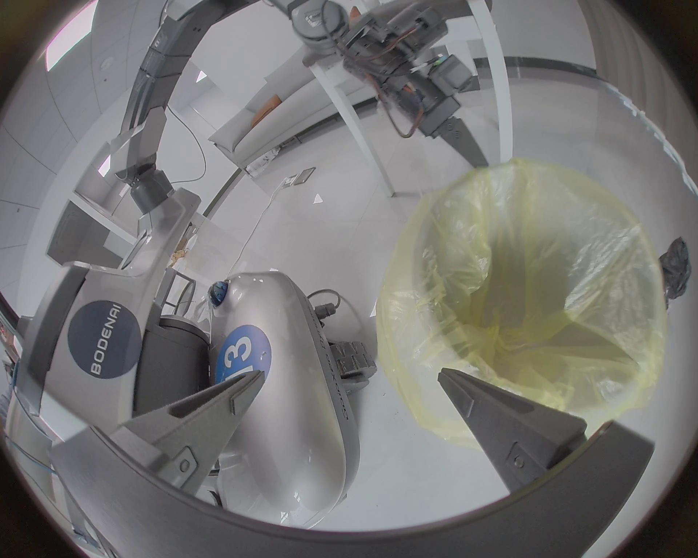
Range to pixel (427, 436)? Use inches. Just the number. 9.2
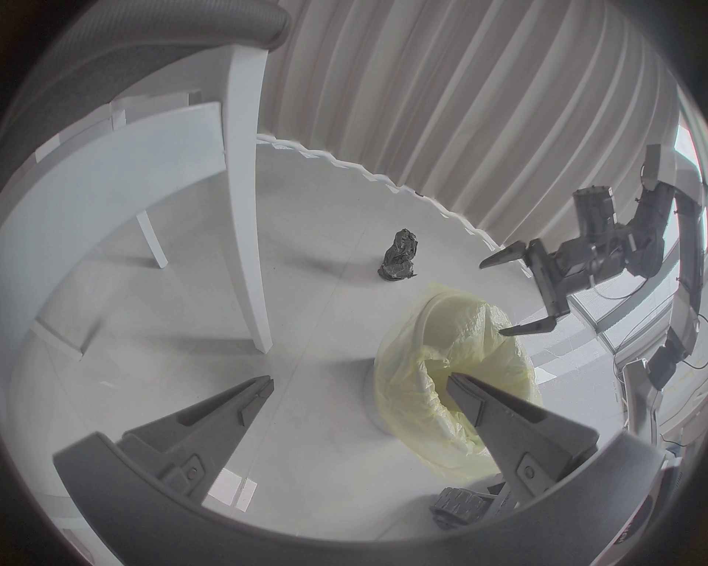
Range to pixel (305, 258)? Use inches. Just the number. 21.3
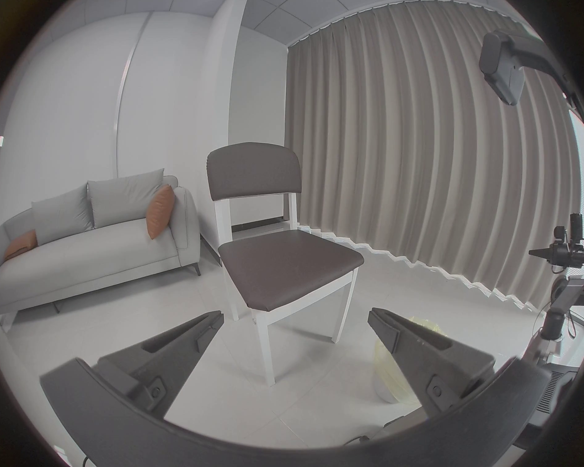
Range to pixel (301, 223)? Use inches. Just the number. 85.4
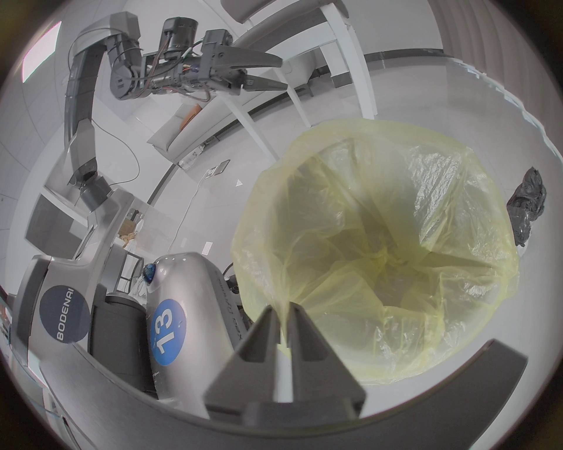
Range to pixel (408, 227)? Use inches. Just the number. 6.1
